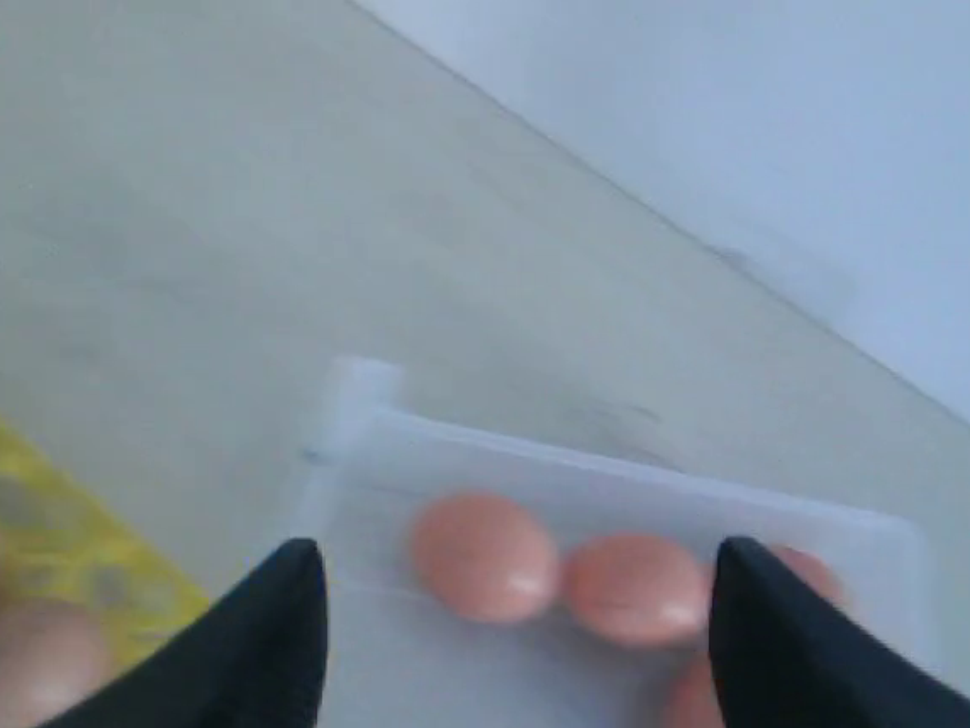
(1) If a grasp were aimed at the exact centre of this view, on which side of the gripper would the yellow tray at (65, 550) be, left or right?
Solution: left
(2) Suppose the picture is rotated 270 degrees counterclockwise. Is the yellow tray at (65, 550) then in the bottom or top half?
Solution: top
